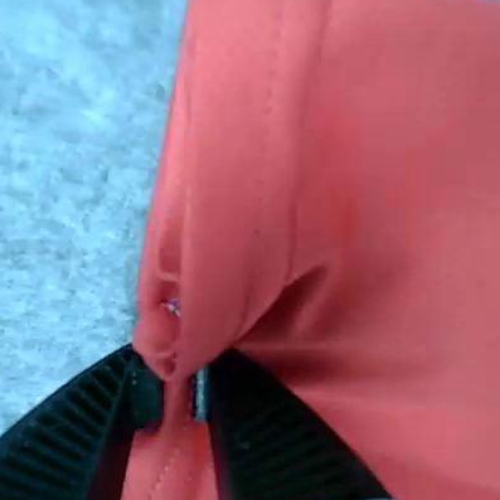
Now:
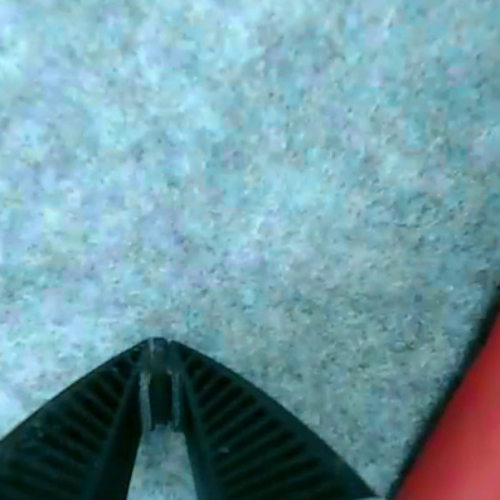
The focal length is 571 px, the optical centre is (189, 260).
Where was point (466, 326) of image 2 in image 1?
out of view
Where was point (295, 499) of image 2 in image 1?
on the gripper
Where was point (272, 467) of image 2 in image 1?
on the gripper
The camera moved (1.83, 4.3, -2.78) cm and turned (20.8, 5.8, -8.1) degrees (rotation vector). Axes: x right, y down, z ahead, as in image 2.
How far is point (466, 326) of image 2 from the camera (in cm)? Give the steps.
Same point in image 1: out of view, so can't triangulate
Estimated depth ≈ 12.0 cm
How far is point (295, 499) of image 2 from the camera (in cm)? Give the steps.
Same point in image 1: it moves with the camera, so can't triangulate
Estimated depth ≈ 8.3 cm
